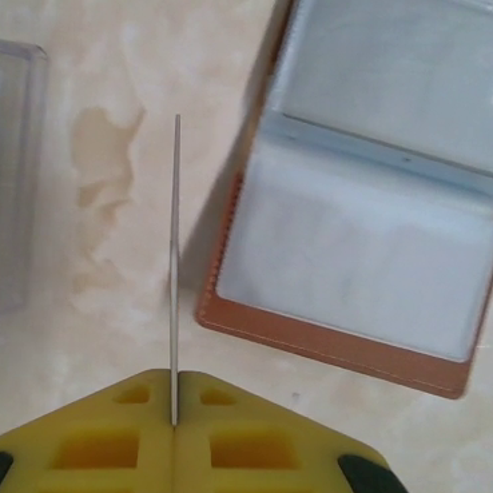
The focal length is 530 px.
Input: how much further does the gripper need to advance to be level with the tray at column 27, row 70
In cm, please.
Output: 13.0 cm.
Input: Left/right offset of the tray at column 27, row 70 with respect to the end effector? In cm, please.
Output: Looks like 5.6 cm to the left.
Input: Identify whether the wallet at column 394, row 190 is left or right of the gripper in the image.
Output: Right, as far as I can tell.
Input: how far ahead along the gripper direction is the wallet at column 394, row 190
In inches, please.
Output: It's 4.0 in.
